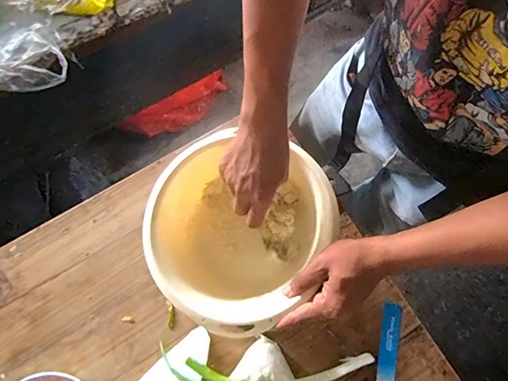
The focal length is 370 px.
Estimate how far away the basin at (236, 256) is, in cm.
52.5
